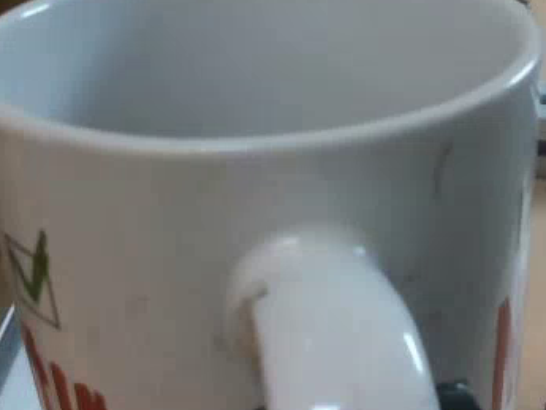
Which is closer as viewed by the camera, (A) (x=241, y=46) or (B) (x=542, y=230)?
(A) (x=241, y=46)

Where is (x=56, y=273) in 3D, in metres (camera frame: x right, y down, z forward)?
(-0.026, 0.008, 0.119)

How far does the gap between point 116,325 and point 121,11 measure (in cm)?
6.6

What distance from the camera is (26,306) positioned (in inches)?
5.17

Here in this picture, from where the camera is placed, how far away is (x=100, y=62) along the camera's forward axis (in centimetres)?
16.3

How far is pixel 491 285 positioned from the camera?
134 millimetres

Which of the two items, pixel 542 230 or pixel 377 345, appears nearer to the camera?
pixel 377 345

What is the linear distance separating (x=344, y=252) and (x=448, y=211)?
1.9 cm

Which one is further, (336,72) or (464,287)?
(336,72)

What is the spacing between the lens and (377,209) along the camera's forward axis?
0.111 m

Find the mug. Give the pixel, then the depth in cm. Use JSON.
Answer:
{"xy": [250, 168], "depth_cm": 10.4}

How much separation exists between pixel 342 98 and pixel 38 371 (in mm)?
69

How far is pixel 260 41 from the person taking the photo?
0.170 meters

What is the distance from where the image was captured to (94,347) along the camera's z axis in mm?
122

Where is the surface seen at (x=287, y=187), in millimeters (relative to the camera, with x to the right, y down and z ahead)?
(2, -2, 106)

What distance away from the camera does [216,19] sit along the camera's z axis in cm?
16.9

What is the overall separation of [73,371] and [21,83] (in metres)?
0.045

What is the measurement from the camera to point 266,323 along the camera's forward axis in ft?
0.314
